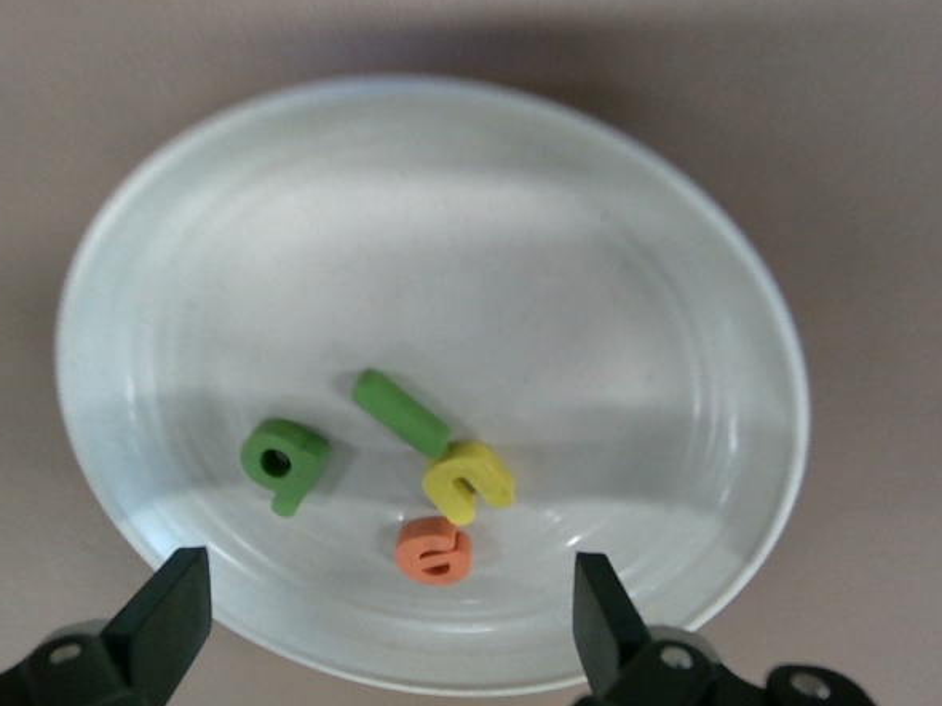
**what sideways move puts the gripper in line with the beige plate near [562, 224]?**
Right 41 mm.

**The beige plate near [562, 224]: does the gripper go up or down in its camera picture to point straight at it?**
Up.

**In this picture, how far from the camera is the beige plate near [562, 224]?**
152 mm.

